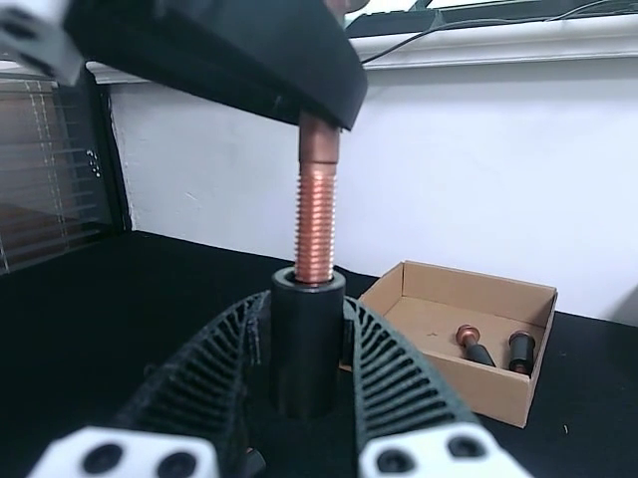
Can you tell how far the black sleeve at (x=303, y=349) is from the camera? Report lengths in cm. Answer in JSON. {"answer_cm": 11.5}
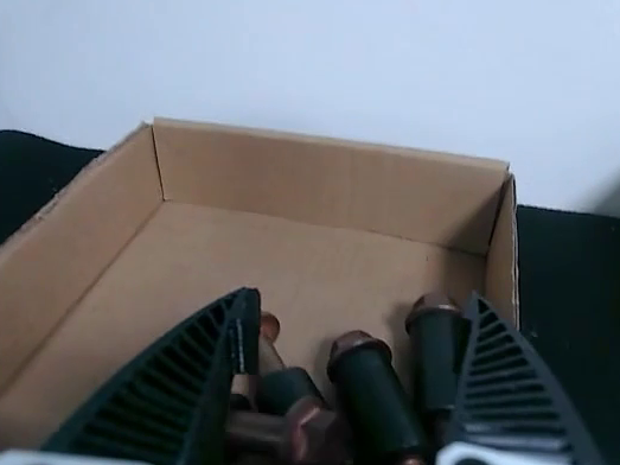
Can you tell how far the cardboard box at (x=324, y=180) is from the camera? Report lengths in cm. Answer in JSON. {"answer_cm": 21.8}
